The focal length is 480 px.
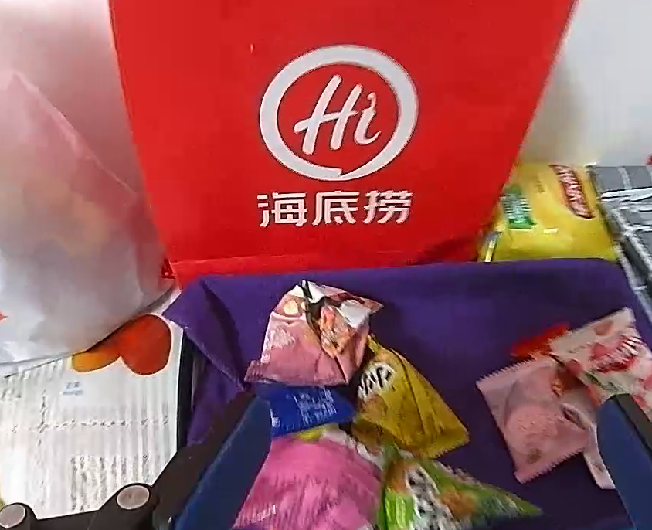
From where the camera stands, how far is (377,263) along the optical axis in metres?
0.329

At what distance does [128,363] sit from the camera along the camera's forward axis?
0.313 m

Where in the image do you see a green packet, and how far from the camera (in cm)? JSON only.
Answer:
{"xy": [443, 508], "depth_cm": 19.4}

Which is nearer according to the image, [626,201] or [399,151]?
[399,151]

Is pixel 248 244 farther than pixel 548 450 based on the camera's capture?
Yes

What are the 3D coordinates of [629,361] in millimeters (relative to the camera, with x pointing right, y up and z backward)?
(192, -63, -255)

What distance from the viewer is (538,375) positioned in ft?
0.890

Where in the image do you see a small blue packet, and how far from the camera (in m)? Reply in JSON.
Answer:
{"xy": [308, 405], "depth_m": 0.253}

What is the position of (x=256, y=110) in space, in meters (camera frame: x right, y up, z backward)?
(-0.039, 0.079, -0.236)

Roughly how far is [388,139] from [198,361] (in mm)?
180

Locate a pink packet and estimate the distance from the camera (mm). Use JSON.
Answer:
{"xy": [320, 481], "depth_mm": 199}

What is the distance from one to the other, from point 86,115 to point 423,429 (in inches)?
12.80

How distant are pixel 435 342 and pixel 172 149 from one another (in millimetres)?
213

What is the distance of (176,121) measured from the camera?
23.4 cm

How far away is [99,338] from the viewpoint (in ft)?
1.042

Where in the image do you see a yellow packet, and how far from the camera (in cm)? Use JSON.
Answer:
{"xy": [405, 400], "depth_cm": 25.3}

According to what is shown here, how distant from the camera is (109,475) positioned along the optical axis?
0.850 ft

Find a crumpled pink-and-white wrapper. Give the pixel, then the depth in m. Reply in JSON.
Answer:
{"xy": [320, 334], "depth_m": 0.260}

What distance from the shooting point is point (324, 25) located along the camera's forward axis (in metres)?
0.204

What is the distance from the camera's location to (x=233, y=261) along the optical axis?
1.042ft

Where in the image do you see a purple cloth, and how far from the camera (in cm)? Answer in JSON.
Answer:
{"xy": [482, 292], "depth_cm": 33.6}

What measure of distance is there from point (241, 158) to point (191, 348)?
123 mm

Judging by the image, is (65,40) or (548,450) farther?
(65,40)
